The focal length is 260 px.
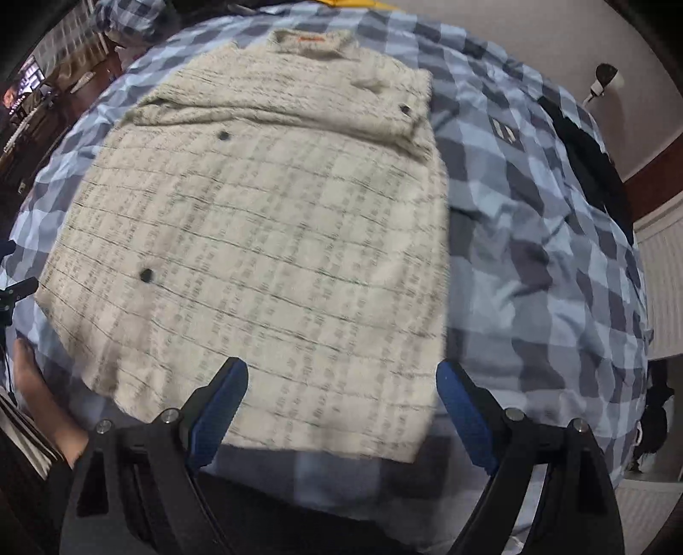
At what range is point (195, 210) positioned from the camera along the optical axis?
0.743 ft

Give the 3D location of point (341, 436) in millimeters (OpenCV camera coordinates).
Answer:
(-1, 128, 204)

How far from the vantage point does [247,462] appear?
18.6 centimetres

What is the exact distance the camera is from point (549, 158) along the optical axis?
34.7 cm

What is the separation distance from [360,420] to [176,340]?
0.18 meters

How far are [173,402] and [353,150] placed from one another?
32.8cm

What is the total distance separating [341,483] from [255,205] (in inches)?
10.83

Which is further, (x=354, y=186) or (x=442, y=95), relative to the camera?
(x=442, y=95)

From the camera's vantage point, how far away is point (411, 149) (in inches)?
11.07

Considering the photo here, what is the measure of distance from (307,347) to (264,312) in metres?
0.05

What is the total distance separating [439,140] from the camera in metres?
0.30

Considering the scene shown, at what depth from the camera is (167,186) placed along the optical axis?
0.753 ft

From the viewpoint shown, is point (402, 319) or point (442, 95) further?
point (442, 95)

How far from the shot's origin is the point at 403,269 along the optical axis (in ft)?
0.77

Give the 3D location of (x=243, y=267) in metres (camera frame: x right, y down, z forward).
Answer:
(-0.089, -0.022, 0.221)

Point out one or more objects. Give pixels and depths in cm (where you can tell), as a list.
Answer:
- blue-and-grey checked bedspread [533,239]: 28.2 cm
- cream knitted garment [264,239]: 22.8 cm
- dark strap [589,158]
- white wall [512,30]

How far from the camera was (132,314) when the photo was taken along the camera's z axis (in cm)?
19.7

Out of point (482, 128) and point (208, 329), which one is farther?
point (482, 128)
